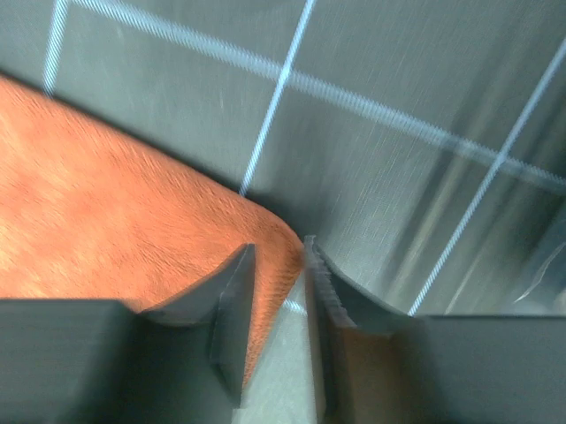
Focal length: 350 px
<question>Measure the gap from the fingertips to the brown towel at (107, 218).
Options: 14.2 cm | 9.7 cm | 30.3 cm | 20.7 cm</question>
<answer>9.7 cm</answer>
